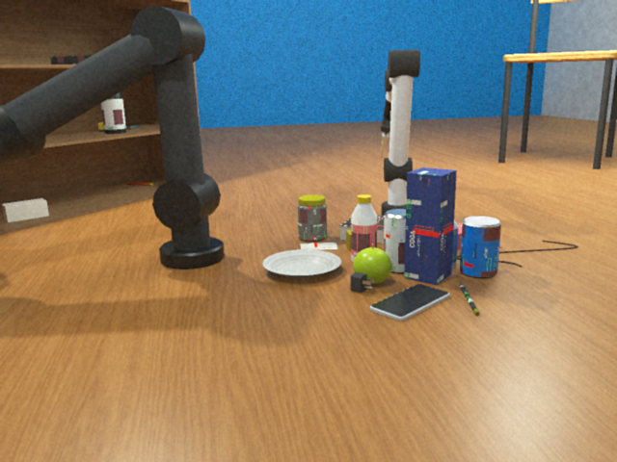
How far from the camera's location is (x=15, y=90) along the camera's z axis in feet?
5.703

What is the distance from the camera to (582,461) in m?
0.569

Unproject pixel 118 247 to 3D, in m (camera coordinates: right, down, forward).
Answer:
(-0.464, 0.041, 1.335)

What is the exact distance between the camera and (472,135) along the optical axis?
3547mm

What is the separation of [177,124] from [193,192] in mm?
140

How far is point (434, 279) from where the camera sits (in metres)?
1.051

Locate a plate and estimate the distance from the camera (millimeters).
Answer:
[302, 264], 1175 millimeters

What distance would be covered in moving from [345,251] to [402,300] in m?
0.321

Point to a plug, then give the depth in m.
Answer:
(360, 282), 1.014 m

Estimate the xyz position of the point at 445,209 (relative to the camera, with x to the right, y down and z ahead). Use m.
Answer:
(0.258, -0.041, 1.030)

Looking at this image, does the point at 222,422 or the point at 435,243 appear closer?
the point at 222,422

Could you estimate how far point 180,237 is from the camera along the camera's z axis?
1182 mm

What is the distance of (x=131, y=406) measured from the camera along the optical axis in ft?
2.244

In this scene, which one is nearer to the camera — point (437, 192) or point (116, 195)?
point (437, 192)

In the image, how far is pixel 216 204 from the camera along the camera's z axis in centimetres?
123.1

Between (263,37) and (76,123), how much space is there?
280.3 centimetres

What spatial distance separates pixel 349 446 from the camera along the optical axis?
1.973ft

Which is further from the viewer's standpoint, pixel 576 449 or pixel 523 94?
pixel 523 94

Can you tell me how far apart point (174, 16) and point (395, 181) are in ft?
2.460
